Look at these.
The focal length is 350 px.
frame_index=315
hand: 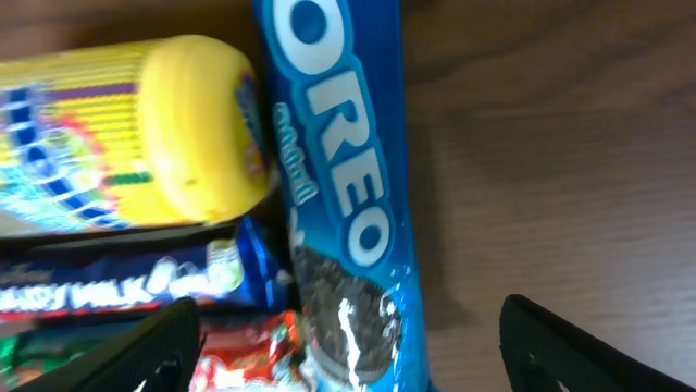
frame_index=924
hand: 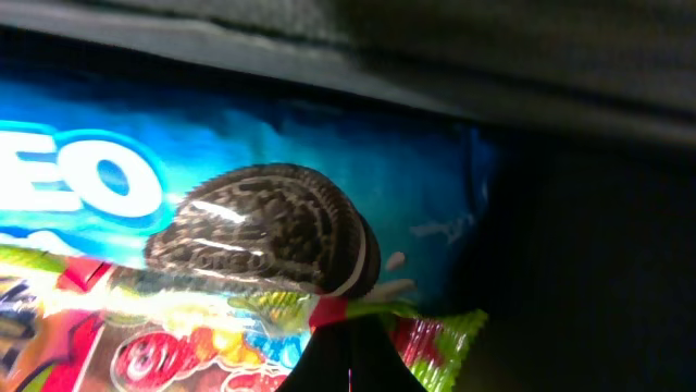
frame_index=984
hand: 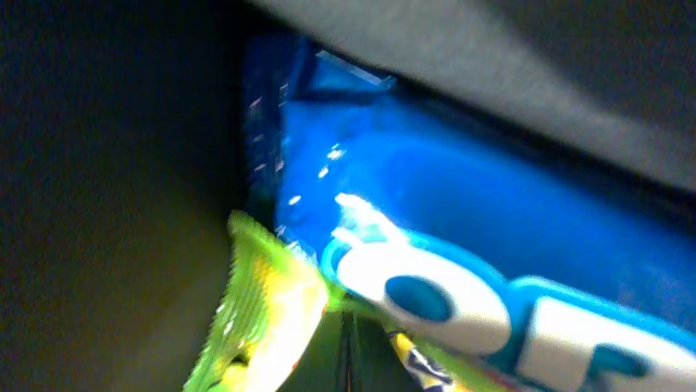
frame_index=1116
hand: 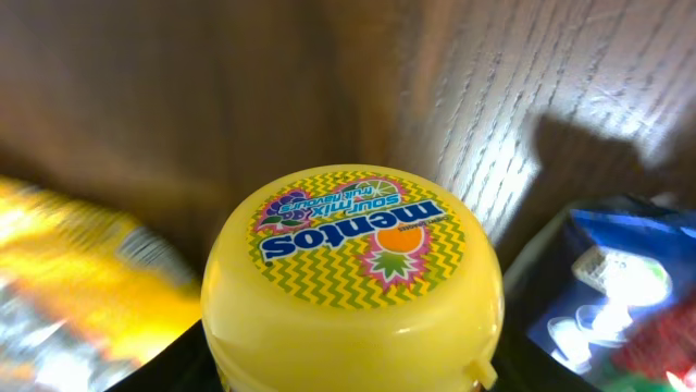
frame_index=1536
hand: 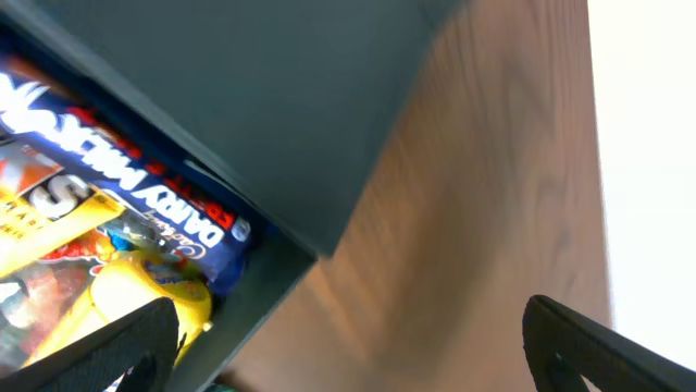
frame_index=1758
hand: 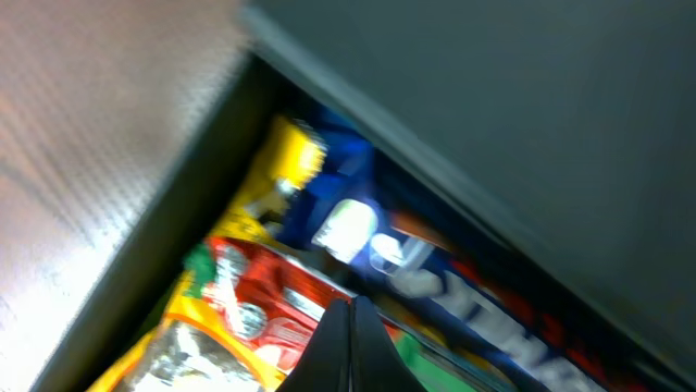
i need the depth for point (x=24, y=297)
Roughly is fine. Maybe 0.20 m.
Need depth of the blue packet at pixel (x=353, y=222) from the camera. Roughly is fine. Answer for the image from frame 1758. It's 0.12 m away.
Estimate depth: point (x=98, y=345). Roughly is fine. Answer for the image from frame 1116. About 0.12 m from the camera.
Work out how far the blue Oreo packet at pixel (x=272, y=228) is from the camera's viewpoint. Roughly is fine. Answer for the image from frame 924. The blue Oreo packet at pixel (x=272, y=228) sits about 0.07 m away.
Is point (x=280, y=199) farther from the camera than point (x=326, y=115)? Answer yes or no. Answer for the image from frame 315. yes
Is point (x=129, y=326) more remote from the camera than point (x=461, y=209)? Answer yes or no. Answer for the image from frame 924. yes
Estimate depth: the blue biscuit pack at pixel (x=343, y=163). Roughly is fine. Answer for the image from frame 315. 0.10 m.
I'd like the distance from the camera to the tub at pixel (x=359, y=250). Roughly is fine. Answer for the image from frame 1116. It's roughly 0.06 m from the lens.
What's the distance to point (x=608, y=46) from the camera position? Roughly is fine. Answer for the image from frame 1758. Roughly 0.13 m.
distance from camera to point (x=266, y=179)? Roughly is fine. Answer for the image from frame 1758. About 0.13 m from the camera.
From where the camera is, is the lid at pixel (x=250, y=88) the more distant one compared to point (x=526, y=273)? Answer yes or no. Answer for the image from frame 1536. no
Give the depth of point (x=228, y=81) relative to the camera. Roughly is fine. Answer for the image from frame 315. 0.10 m.
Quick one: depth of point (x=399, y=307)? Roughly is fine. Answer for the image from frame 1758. Estimated at 0.12 m.
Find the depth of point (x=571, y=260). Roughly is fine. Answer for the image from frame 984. I'd estimate 0.07 m.
